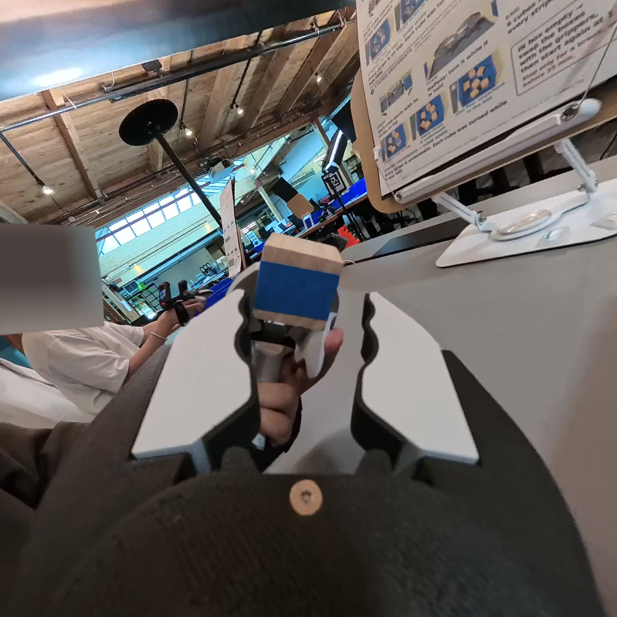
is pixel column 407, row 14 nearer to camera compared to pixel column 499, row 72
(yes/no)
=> No.
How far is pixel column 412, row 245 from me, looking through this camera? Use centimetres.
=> 63.6 centimetres.
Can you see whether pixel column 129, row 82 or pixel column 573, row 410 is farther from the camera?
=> Pixel column 129, row 82.
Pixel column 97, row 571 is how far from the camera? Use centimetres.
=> 4.1 centimetres.
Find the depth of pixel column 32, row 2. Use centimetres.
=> 172.9 centimetres.
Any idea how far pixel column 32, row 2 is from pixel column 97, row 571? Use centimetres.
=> 311.6 centimetres.
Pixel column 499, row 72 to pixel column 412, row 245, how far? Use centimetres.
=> 36.6 centimetres.
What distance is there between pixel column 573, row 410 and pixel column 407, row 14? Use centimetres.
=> 48.5 centimetres.
